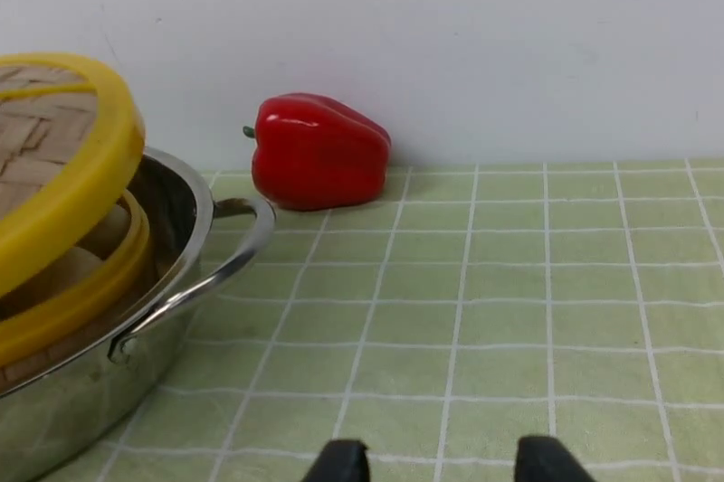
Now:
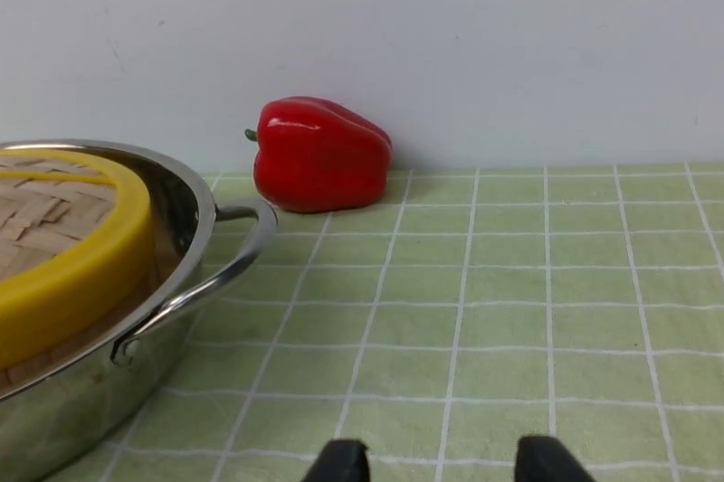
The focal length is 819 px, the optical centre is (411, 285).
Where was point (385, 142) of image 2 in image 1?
[384, 139]
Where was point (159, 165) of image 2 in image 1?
[157, 161]
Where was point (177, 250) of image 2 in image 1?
[175, 248]
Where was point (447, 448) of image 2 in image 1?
[446, 448]
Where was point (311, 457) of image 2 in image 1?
[310, 456]
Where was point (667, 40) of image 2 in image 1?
[667, 35]
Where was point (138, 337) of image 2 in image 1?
[135, 335]
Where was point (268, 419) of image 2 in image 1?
[266, 417]
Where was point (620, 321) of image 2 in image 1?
[620, 318]
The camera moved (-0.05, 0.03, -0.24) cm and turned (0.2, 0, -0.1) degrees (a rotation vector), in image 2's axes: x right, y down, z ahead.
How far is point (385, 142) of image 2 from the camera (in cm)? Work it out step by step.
Match in image 1: (384, 139)
Lens distortion: small
Without the rotation = (384, 139) rotated by (-0.2, 0, 0.1) degrees = (384, 142)
Parallax in x = 384 - 385 = -1 px, too small to triangulate
Depth ≈ 53.9 cm
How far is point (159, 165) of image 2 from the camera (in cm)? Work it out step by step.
Match in image 1: (157, 161)
Lens distortion: small
Without the rotation = (157, 161) rotated by (-0.2, 0, 0.1) degrees = (157, 163)
Parallax in x = 157 - 159 = -2 px, too small to triangulate
Depth ≈ 42.1 cm
